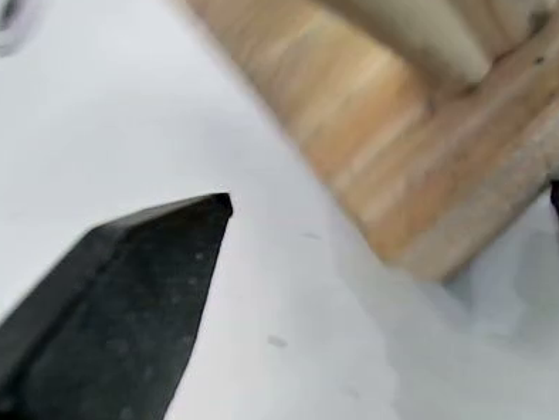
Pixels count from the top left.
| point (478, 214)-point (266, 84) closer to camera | point (478, 214) |
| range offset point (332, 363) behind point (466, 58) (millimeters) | 41 |
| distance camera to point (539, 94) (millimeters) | 77 |
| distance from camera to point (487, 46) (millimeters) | 77 |
